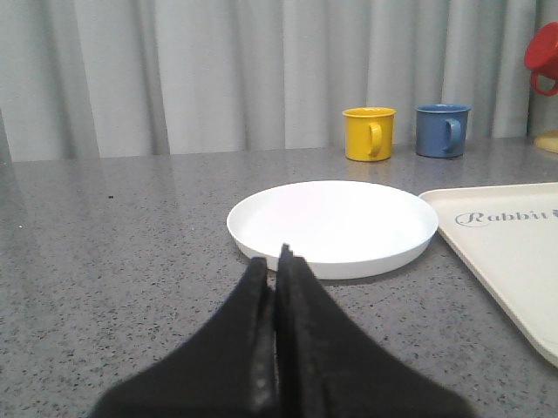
depth excess of the point at [97, 211] over the plate at [332, 221] ... 6.7 cm
foreground pick, the point at [30, 229] vs the point at [245, 293] ... The point at [245, 293]
the point at [64, 14] distance from viewpoint ... 66.6 cm
farther item, the point at [19, 157] vs the point at [146, 254] ... The point at [19, 157]
range to the point at [192, 165] ... 65.9 cm
